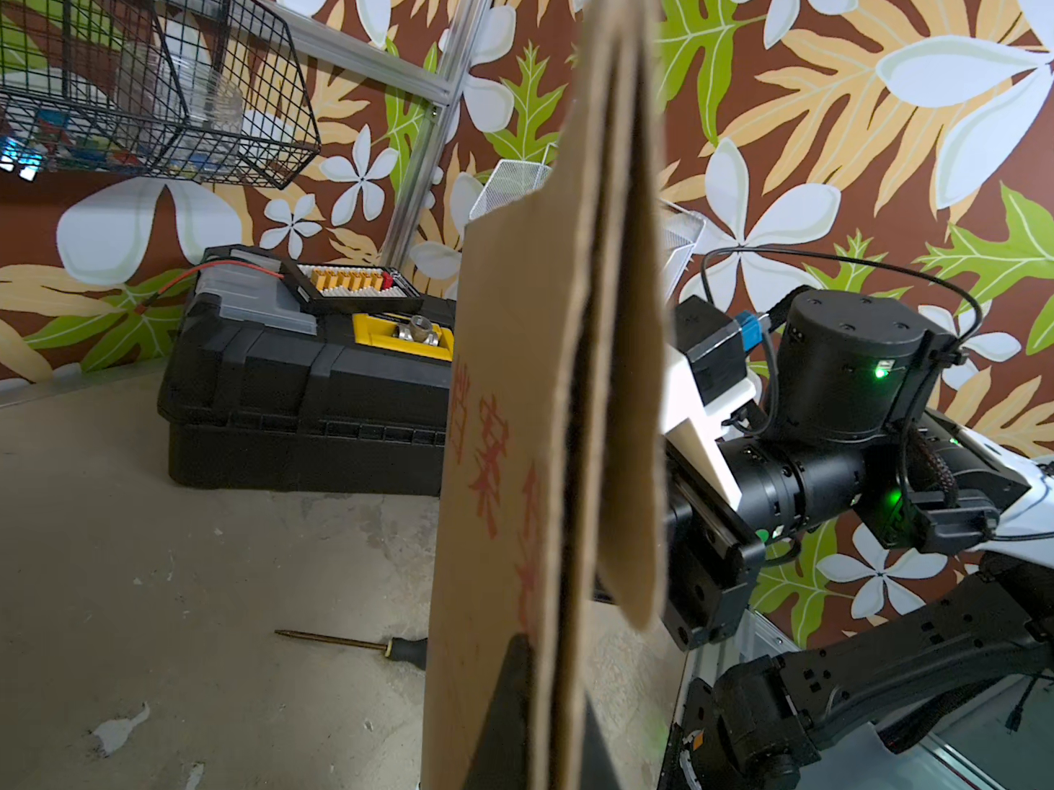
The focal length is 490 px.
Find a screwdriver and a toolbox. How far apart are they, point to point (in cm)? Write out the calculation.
Screwdriver: pixel (401, 650), depth: about 45.0 cm
Toolbox: pixel (300, 401), depth: about 46.7 cm
Offset across the image: about 24.0 cm
Depth offset = 46.7 - 45.0 = 1.7 cm
Distance = sqrt(offset across the image^2 + depth offset^2) = sqrt(24.0^2 + 1.7^2) = 24.1 cm
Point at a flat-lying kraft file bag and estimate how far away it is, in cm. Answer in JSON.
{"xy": [551, 512], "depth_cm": 7.4}
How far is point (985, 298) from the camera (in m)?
0.538
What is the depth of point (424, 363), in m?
0.521
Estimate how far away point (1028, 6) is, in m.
0.467
